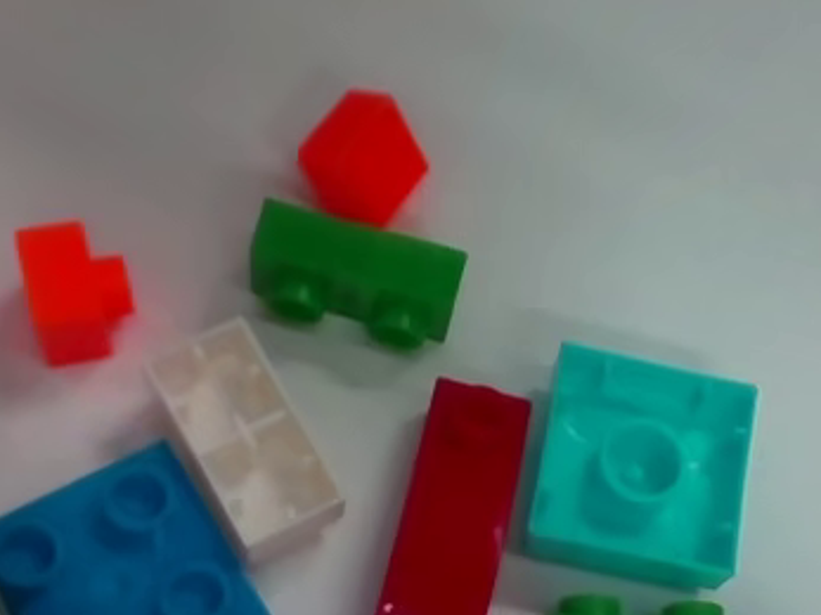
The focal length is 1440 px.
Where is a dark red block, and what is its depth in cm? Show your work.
Position in the image: (443, 545)
Endpoints: (395, 537), (500, 564)
Size in the image = sqrt((500 - 395)**2 + (564 - 537)**2) = 108 px
Real size ~ 1.6 cm
Depth = focal length * real size / size in the image = 1440 * 1.6 / 108 = 21.3 cm
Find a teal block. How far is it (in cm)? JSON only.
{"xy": [644, 464], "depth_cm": 21.8}
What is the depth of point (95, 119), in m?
0.230
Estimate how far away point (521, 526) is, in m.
0.220
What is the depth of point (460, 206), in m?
0.239
